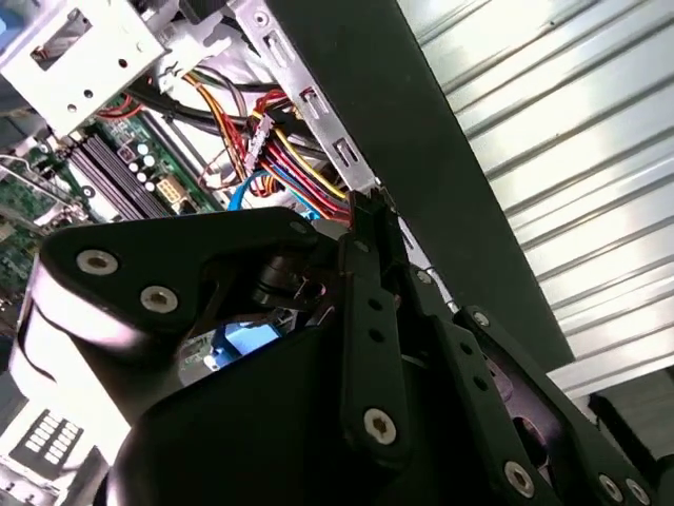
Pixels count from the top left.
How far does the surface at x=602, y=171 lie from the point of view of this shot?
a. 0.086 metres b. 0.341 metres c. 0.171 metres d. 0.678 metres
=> b. 0.341 metres
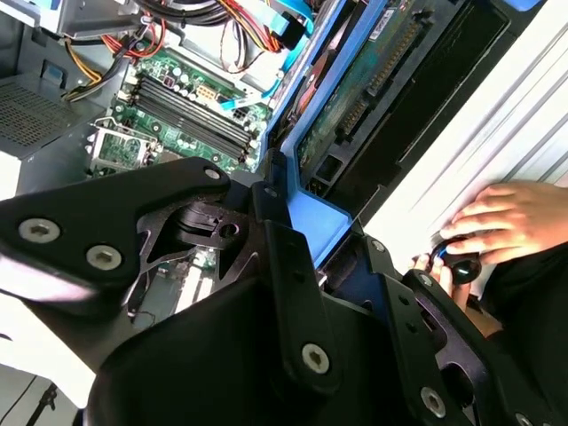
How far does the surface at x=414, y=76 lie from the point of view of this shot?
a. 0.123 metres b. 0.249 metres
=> a. 0.123 metres
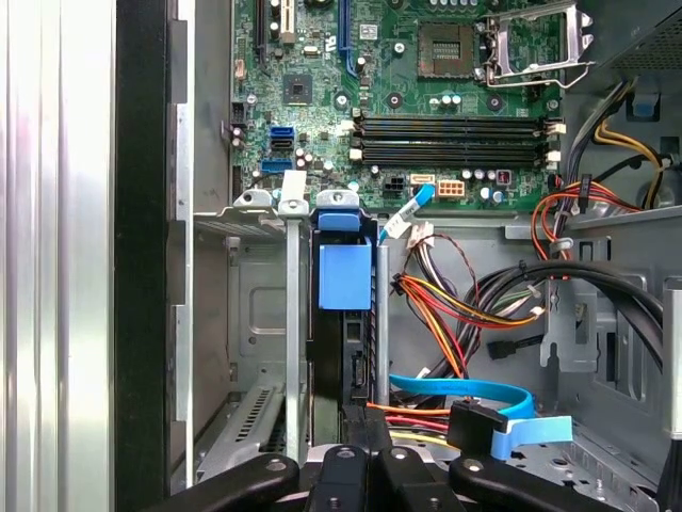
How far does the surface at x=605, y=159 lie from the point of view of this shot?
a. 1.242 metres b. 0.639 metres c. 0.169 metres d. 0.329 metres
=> d. 0.329 metres
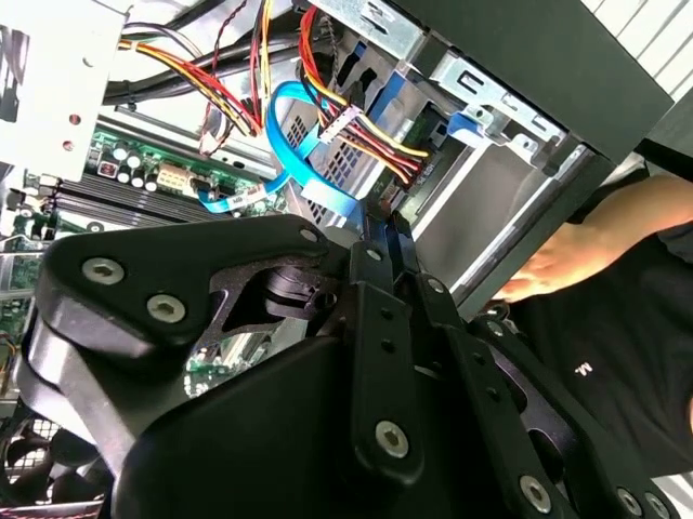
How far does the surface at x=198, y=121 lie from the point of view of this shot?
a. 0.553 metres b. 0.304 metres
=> b. 0.304 metres
